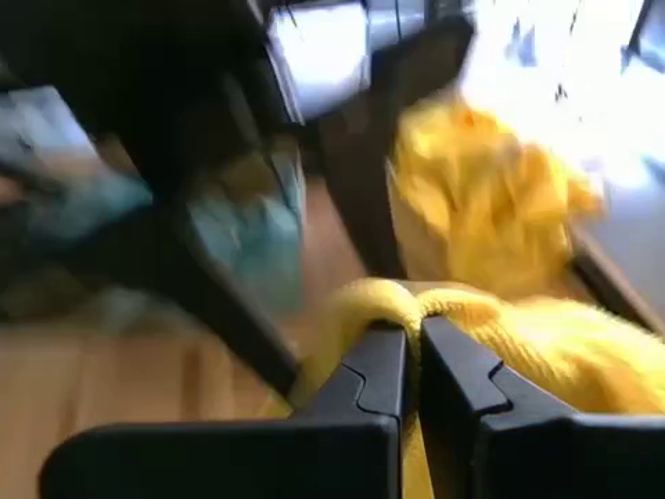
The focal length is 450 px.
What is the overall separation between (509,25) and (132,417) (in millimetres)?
3459

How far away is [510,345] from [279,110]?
0.315ft

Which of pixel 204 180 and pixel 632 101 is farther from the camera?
pixel 632 101

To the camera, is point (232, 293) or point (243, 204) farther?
point (243, 204)

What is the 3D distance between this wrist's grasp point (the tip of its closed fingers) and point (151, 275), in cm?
7.3

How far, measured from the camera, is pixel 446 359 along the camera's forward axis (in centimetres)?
7.5

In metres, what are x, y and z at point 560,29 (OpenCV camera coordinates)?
(1.579, -1.525, 2.964)

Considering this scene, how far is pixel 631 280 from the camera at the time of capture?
147.3 cm

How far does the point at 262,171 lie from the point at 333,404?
0.104m

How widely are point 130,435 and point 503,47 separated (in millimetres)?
3311

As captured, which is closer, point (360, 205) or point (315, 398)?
point (315, 398)

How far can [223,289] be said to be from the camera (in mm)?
132

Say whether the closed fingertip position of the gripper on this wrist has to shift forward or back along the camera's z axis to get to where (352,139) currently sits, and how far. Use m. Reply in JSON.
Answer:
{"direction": "forward", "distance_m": 0.030}

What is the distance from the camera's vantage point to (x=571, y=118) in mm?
2238

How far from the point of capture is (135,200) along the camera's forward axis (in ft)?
0.447

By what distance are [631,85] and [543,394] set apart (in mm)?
3054

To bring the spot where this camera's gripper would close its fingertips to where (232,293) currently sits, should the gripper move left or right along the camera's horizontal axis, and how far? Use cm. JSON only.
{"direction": "left", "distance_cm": 4.9}

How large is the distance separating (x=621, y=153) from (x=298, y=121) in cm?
234.3

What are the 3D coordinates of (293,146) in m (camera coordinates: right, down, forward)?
(-0.013, -0.034, 0.149)

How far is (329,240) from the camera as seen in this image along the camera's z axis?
1.744ft

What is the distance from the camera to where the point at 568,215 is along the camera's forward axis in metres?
0.361

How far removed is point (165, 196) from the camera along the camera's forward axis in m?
0.138

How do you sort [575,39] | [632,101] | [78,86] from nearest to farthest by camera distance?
[78,86] → [632,101] → [575,39]

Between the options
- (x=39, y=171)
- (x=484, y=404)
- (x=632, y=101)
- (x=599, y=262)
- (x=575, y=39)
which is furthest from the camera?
(x=575, y=39)

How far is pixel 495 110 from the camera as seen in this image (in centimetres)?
44.7

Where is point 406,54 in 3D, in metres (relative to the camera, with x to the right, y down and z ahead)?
(0.023, -0.060, 0.137)

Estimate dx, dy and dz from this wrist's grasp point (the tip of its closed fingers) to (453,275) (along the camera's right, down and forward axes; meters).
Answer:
(0.090, 0.005, 0.292)
